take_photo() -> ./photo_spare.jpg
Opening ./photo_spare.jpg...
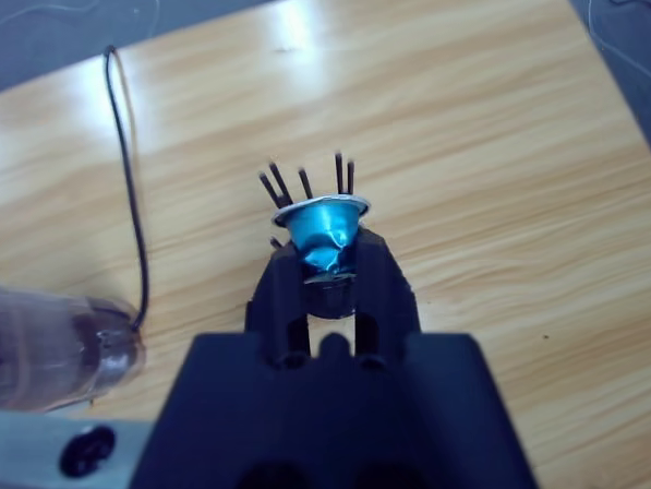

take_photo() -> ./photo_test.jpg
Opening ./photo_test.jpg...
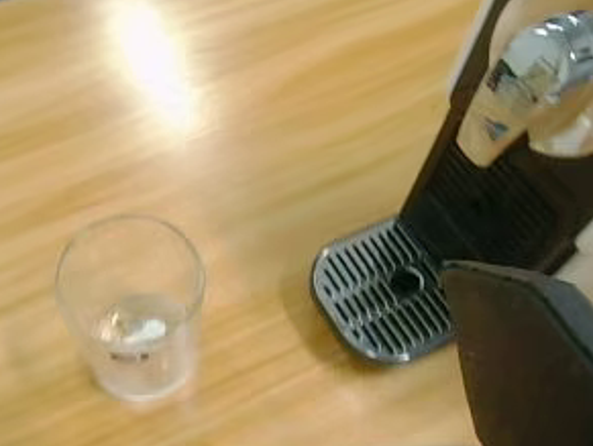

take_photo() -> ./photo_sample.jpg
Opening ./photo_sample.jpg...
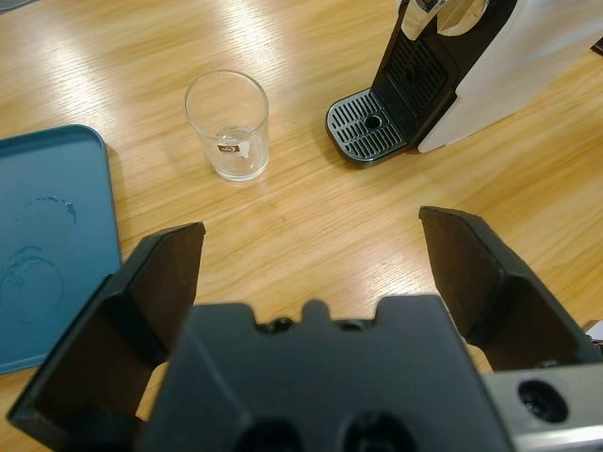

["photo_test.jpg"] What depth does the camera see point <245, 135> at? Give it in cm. 45.0 centimeters
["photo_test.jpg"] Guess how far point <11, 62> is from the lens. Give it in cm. 46.0 centimeters
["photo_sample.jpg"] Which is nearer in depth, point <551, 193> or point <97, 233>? Point <97, 233>
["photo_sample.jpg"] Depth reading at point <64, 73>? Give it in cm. 32.2 centimeters
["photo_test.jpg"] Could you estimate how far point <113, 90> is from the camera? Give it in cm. 45.8 centimeters
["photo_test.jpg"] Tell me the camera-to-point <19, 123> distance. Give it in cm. 42.7 centimeters
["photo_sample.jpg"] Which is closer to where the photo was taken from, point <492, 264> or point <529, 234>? Point <492, 264>
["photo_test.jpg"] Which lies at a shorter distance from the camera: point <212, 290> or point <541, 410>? Point <541, 410>
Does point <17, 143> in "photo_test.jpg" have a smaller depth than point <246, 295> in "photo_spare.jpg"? No
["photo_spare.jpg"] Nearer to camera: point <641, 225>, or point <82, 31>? Point <641, 225>
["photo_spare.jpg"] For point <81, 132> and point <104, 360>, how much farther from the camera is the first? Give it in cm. 12.5 centimeters
